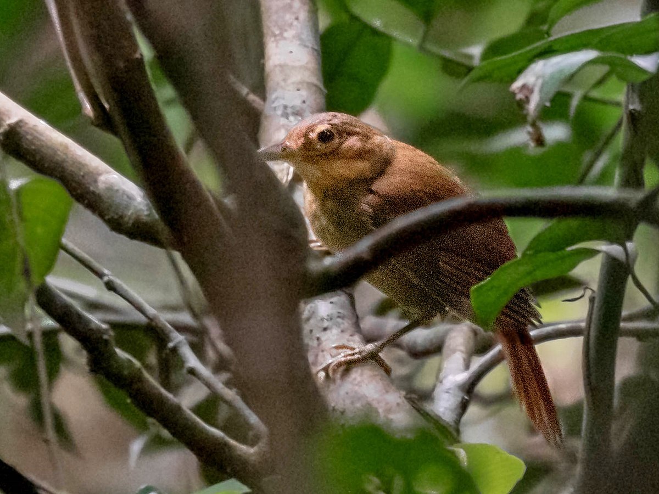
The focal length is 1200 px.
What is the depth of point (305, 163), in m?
0.463
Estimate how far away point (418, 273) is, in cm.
46.3
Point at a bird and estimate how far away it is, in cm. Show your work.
Location: (425, 270)
Opposite edges: (303, 119), (562, 441)
Span in pixels = sqrt((562 - 303)^2 + (441 - 119)^2) = 413 px
Actual span: about 16.0 cm
Distance from the camera = focal length * actual span / span in pixels = 1200 * 16.0 / 413 = 46.5 cm
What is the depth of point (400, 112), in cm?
53.7
